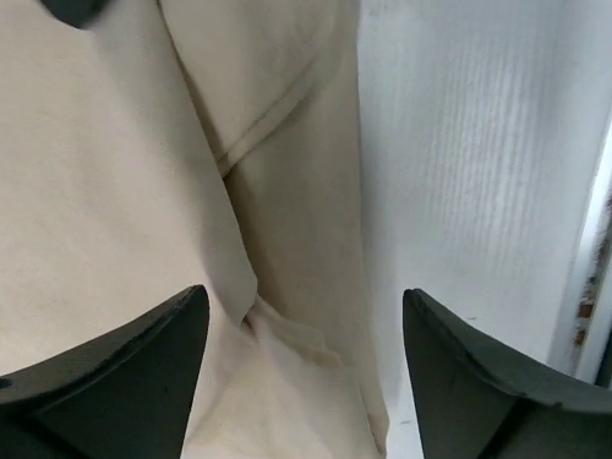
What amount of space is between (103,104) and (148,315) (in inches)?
4.03

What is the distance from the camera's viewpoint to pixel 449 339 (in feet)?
0.321

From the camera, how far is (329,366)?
20.0 cm

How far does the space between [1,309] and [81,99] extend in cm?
9.8

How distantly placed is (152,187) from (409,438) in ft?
0.633

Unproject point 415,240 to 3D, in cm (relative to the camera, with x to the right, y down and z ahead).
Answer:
(5.3, 0.5, 23.1)

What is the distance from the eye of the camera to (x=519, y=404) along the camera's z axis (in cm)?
6.2

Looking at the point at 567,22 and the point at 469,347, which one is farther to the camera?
the point at 567,22

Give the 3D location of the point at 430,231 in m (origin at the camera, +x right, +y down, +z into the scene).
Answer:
(0.059, 0.001, 0.229)

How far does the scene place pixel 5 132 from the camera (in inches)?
7.58

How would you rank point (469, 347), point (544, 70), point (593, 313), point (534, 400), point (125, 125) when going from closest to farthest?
point (534, 400) < point (469, 347) < point (125, 125) < point (544, 70) < point (593, 313)

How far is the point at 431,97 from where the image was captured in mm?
212

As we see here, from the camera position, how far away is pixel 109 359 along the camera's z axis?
8.8 centimetres

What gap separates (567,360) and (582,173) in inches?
3.84

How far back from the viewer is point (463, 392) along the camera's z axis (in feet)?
0.278

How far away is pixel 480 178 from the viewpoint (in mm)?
218

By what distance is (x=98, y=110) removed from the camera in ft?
0.603

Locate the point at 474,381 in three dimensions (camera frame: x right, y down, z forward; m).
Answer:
(0.028, 0.025, 0.078)

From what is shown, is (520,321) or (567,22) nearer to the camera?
(567,22)

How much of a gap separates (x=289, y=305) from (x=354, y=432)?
61 mm

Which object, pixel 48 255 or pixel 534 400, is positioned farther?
pixel 48 255

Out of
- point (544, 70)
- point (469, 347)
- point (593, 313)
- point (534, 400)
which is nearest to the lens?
point (534, 400)

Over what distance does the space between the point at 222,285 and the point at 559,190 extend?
0.512ft
